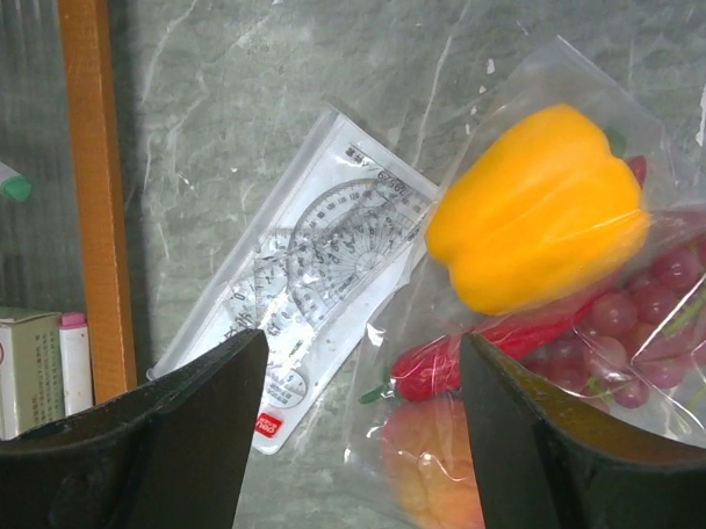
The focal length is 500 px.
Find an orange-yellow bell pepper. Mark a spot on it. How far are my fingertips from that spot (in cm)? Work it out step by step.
Where the fingertips would meet: at (361, 340), depth: about 14.9 cm
Orange-yellow bell pepper: at (538, 225), depth: about 18.1 cm
Ahead = object depth - fingertip depth = 18.1 - 14.9 = 3.2 cm
Right of the fingertips: about 6.2 cm
Down from the fingertips: about -3.8 cm
Straight-line distance = sqrt(ahead^2 + right^2 + down^2) = sqrt(3.2^2 + 6.2^2 + (-3.8)^2) = 7.9 cm
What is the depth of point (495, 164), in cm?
19.1
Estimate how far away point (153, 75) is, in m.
0.254
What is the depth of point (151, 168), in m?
0.262
